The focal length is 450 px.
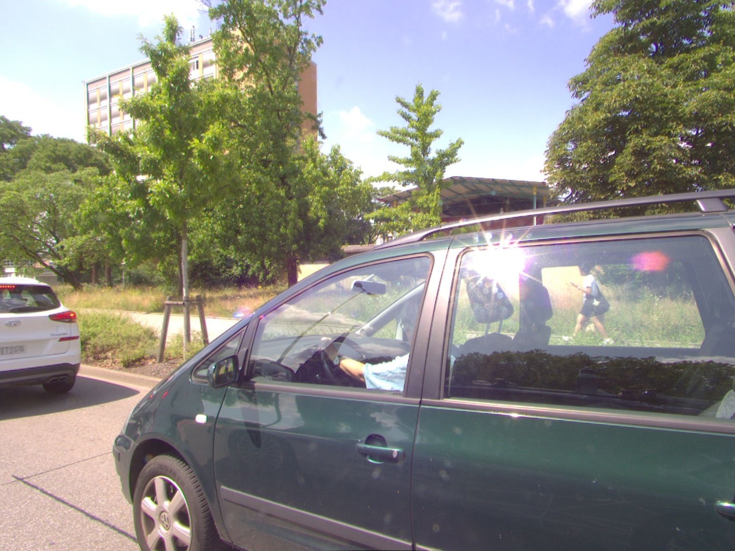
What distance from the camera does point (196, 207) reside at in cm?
809

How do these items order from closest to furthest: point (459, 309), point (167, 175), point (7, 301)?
point (459, 309) < point (7, 301) < point (167, 175)

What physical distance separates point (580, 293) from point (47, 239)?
3976 cm

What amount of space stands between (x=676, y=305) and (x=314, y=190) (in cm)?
1891

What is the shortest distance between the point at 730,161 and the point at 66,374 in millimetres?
15917

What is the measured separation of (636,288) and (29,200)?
36.1m

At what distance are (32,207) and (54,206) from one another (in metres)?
4.62

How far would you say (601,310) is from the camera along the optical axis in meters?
1.41

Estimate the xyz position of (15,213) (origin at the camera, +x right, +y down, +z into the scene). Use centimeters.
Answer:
(-2036, -341, 2676)

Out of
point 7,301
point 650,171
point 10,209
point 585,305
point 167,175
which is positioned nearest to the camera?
point 585,305

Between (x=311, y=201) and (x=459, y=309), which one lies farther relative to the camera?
(x=311, y=201)

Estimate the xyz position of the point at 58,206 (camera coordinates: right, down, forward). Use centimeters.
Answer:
(-1943, -416, 2905)

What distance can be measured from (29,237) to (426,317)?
3915 cm

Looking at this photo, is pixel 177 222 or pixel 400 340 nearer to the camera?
pixel 400 340

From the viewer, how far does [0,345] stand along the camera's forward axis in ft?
18.0

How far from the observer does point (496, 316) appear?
5.47ft

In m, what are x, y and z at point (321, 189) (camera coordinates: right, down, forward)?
(-1.74, -3.17, 17.48)

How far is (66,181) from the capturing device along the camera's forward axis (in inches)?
1101

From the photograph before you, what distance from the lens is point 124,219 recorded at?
18.8 m

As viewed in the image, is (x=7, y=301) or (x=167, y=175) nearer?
(x=7, y=301)

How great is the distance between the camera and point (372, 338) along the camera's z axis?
3374mm

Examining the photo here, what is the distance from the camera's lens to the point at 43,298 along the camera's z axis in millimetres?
6548

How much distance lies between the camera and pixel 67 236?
101 feet
